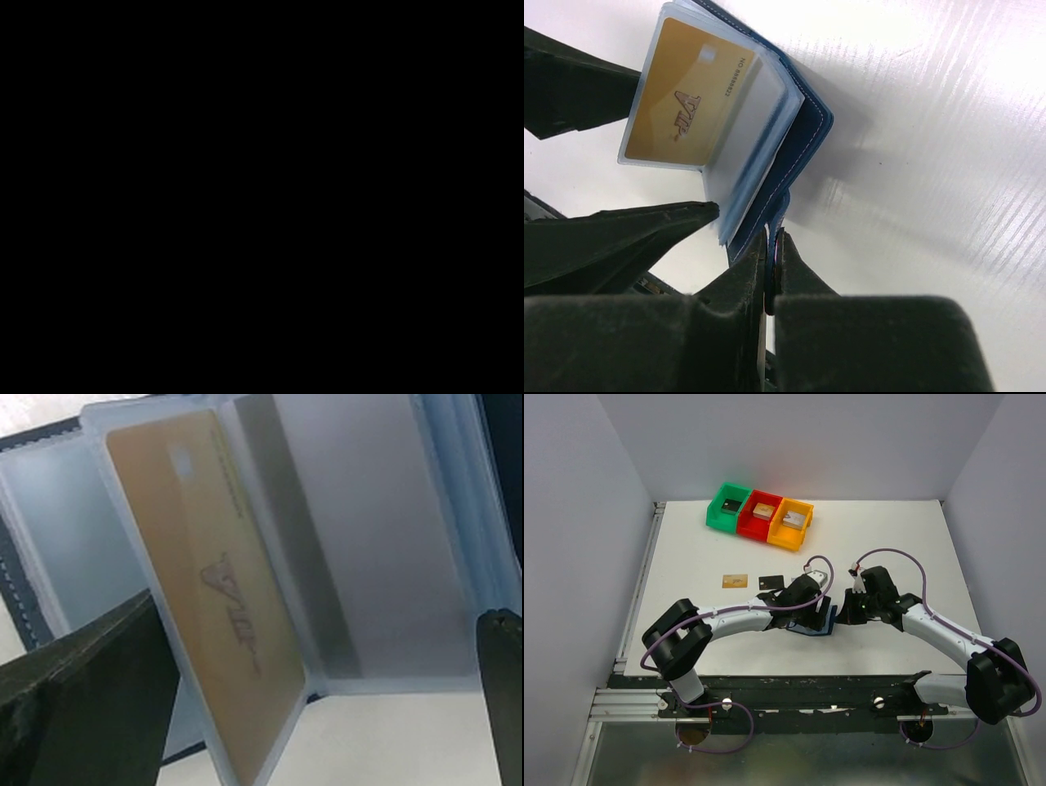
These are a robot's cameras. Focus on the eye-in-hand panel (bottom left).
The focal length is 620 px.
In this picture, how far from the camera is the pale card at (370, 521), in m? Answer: Somewhere near 0.155 meters.
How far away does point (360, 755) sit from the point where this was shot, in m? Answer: Point (360, 755) sits about 0.208 meters away.
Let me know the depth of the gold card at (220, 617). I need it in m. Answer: It's about 0.150 meters away.
